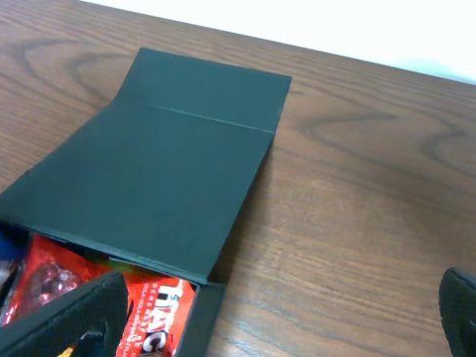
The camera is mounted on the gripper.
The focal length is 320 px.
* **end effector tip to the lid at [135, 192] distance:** 23.7cm
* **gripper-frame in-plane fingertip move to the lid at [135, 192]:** left by 13.2cm and down by 6.3cm
